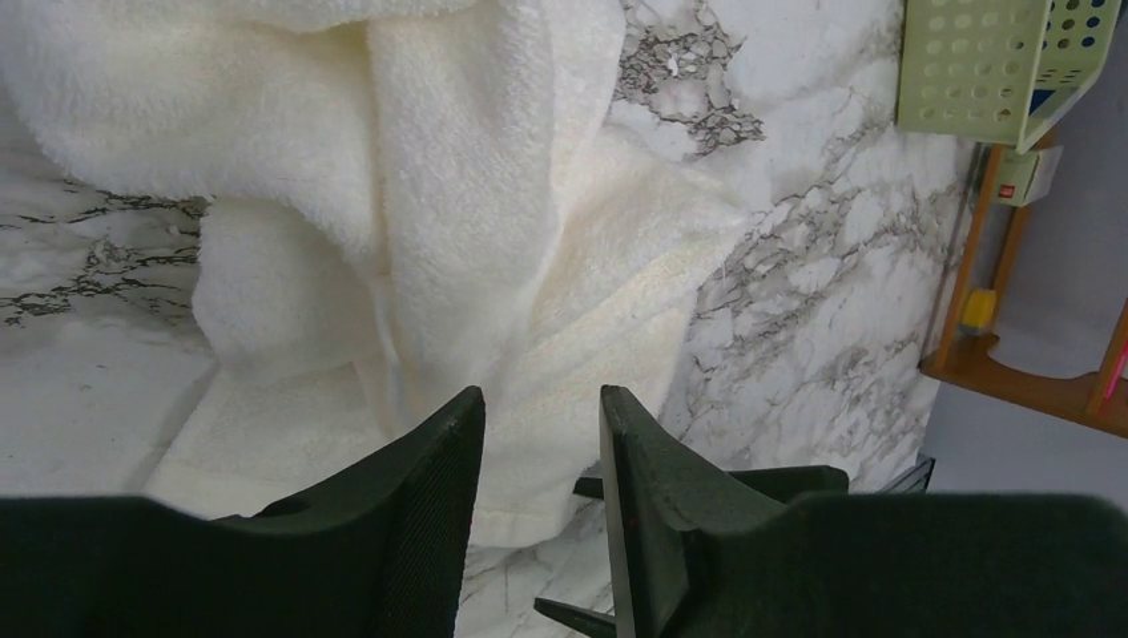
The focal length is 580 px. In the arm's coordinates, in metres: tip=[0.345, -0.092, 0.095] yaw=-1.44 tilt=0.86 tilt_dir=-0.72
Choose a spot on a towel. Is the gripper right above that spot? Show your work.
Towel: at (456, 242)
Where the gripper would land: (478, 363)
Error right in the image ≈ -0.009 m
Error up in the image ≈ 0.039 m
Image right, in the arm's axes = (cos(yaw), sin(yaw)) = (cos(-1.44), sin(-1.44)) = (0.130, -0.991)
Image up, in the arm's axes = (-sin(yaw), cos(yaw)) = (0.991, 0.130)
Move = error right × image right + error up × image up = -0.009 × (0.130, -0.991) + 0.039 × (0.991, 0.130) = (0.037, 0.014) m
Target = tip + move = (0.345, -0.092) + (0.037, 0.014) = (0.382, -0.078) m
Length of the move = √(0.037² + 0.014²) = 0.040 m
Lined up (within 0.02 m)? 0.040 ≥ 0.02, so no
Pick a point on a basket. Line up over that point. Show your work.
Basket: at (1004, 56)
Where the gripper would land: (478, 363)
Error right in the image ≈ 0.390 m
Error up in the image ≈ 0.105 m
Image right, in the arm's axes = (cos(yaw), sin(yaw)) = (cos(-1.44), sin(-1.44)) = (0.130, -0.991)
Image up, in the arm's axes = (-sin(yaw), cos(yaw)) = (0.991, 0.130)
Move = error right × image right + error up × image up = 0.390 × (0.130, -0.991) + 0.105 × (0.991, 0.130) = (0.155, -0.373) m
Target = tip + move = (0.345, -0.092) + (0.155, -0.373) = (0.500, -0.465) m
Length of the move = √(0.155² + (-0.373)²) = 0.404 m
Lined up already (within 0.02 m)? 0.404 ≥ 0.02, so no
